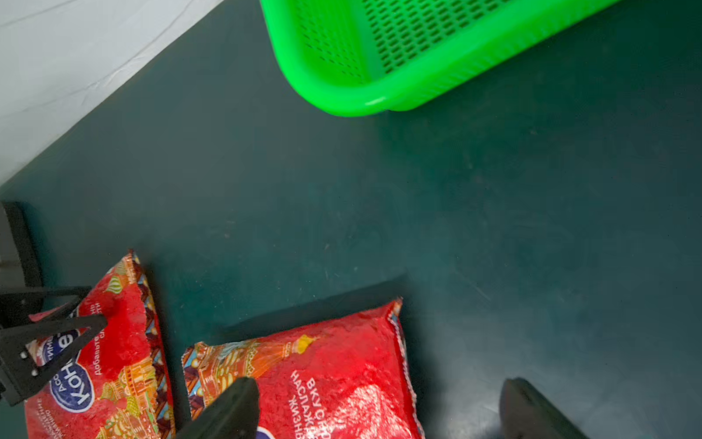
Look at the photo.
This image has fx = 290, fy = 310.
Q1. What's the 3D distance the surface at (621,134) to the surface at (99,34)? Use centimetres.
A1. Roughly 57.7 cm.

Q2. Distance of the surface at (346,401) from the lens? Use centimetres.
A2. Roughly 21.7 cm.

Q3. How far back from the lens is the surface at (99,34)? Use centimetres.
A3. Roughly 40.6 cm.

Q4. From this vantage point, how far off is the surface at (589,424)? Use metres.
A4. Roughly 0.189 m.

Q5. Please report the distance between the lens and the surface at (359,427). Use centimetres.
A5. Roughly 21.2 cm.

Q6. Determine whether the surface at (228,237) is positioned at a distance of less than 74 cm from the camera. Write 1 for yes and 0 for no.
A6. 1

